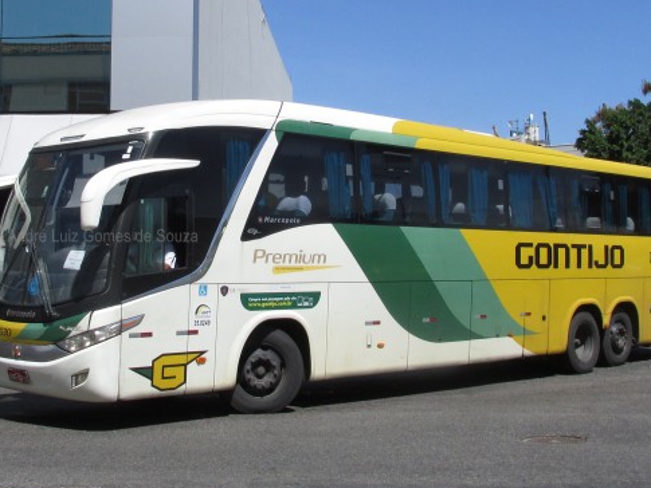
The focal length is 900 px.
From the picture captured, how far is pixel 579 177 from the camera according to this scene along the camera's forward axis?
581 inches

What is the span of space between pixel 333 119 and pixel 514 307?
4.40m

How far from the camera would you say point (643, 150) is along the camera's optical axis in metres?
38.3

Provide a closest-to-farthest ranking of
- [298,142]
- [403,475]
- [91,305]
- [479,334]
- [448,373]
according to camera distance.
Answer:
[403,475] → [91,305] → [298,142] → [479,334] → [448,373]

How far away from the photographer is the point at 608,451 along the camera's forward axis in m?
8.48

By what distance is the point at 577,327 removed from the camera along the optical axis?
1484 cm

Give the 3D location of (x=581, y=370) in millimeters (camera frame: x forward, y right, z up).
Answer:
(14953, 4241, -2097)

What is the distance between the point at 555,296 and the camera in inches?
562

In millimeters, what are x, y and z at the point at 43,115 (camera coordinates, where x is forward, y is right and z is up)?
(20541, -6479, 2946)

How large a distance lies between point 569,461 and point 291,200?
4326 mm

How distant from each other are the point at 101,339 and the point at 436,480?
3.64 m

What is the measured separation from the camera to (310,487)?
7.04 metres

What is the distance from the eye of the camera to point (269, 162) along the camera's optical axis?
33.8 feet

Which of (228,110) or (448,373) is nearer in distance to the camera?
(228,110)

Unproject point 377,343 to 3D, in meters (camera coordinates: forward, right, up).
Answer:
(11.48, 0.67, -1.27)

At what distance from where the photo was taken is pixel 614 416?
10488 mm

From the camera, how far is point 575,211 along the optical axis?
47.9 ft

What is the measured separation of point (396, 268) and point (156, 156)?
3754 mm

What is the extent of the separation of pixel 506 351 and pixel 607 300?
291cm

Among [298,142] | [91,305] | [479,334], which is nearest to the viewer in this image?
[91,305]

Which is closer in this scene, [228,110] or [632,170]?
[228,110]

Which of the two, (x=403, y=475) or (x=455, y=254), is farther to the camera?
(x=455, y=254)

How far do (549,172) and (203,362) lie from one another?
708 centimetres
